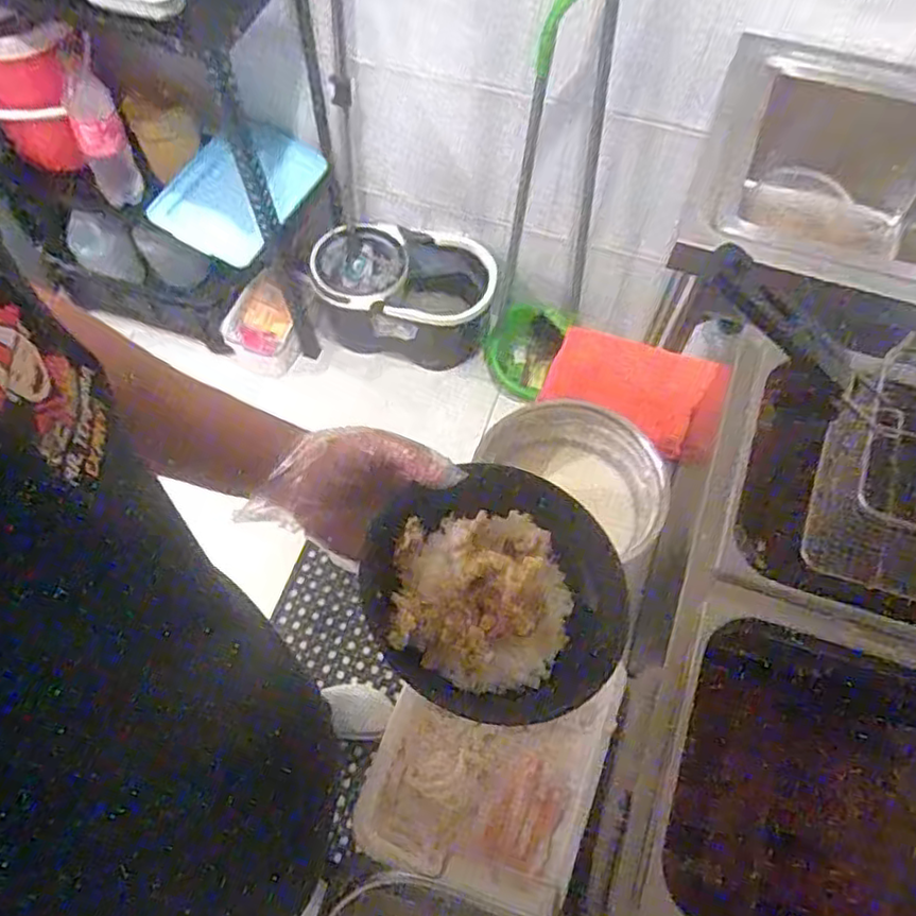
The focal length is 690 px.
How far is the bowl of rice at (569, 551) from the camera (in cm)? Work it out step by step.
Endpoints: (359, 590), (628, 590)
Real size ≈ 19.2 cm
Size in pixels = 628 − 359 = 269 px
Depth = focal length × real size / size in pixels = 690 × 19.2 / 269 = 49.2 cm
